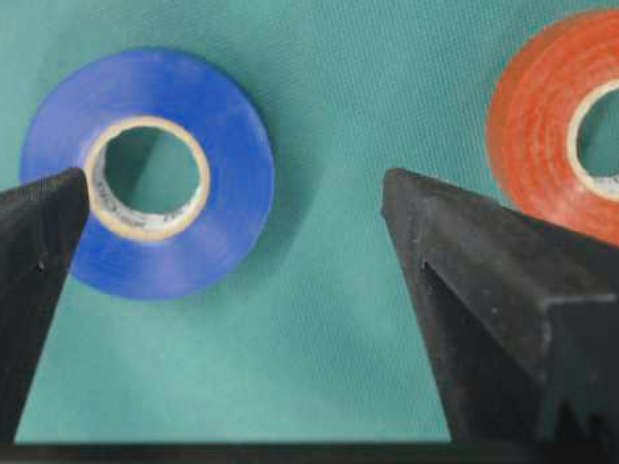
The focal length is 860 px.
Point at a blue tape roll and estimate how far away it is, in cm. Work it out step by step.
Location: (170, 86)
Endpoints: (94, 63), (211, 282)
Span in pixels = sqrt((211 - 94)**2 + (282 - 63)**2) = 248 px
True span ~ 7.2 cm
Distance from the camera = focal length * true span / span in pixels = 860 * 7.2 / 248 = 25.0 cm
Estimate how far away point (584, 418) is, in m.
0.079
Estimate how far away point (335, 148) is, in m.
0.261
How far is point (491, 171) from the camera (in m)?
0.263
